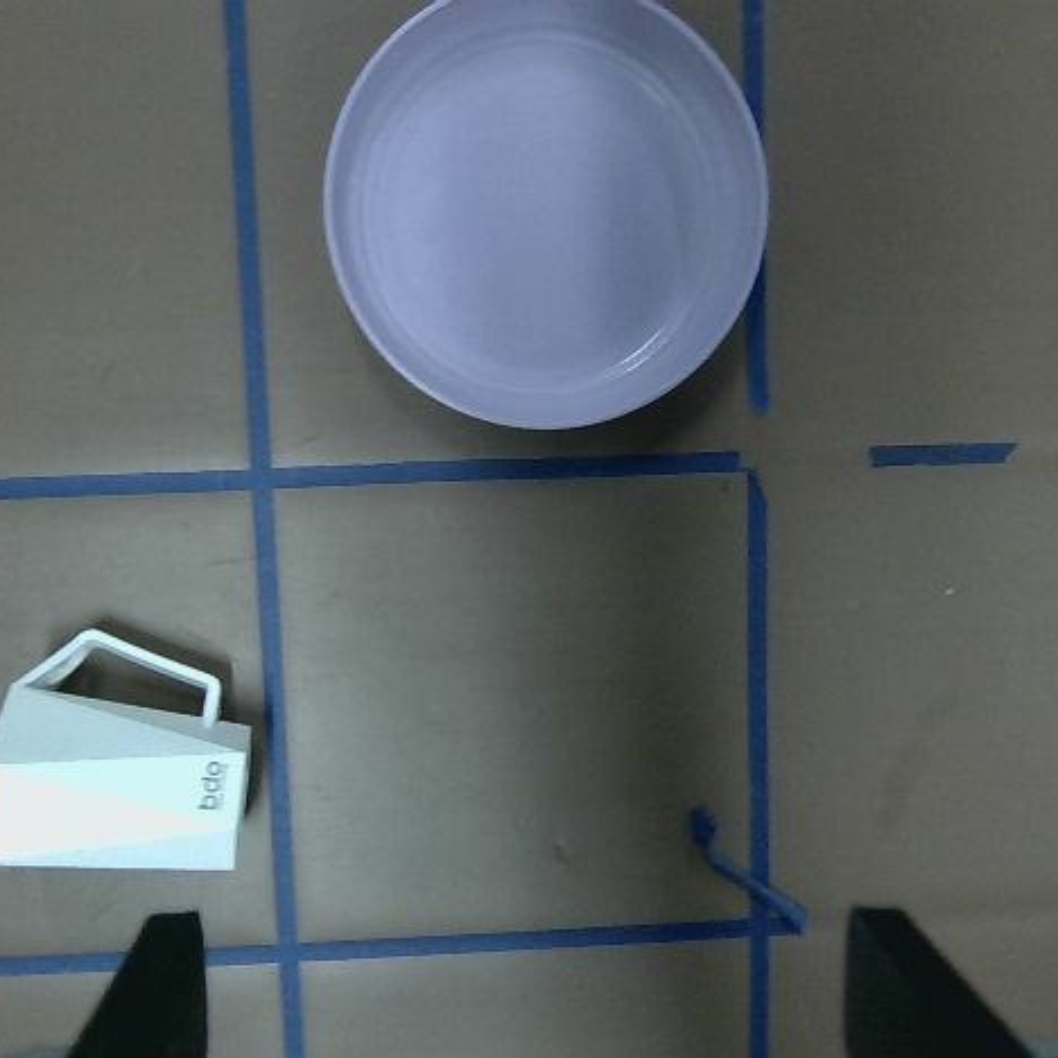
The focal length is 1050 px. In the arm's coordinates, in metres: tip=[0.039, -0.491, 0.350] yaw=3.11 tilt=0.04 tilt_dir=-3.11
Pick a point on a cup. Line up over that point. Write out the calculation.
Cup: at (109, 810)
Where the gripper would land: (444, 589)
Error right in the image ≈ -0.145 m
Error up in the image ≈ -0.082 m
Image right, in the arm's axes = (cos(yaw), sin(yaw)) = (cos(3.11), sin(3.11)) = (-1.000, 0.032)
Image up, in the arm's axes = (-sin(yaw), cos(yaw)) = (-0.032, -1.000)
Move = error right × image right + error up × image up = -0.145 × (-1.000, 0.032) + (-0.082) × (-0.032, -1.000) = (0.148, 0.077) m
Target = tip + move = (0.039, -0.491) + (0.148, 0.077) = (0.187, -0.414) m
Distance to move = √(0.148² + 0.077²) = 0.167 m
Lined up already (within 0.02 m)? 0.167 ≥ 0.02, so no
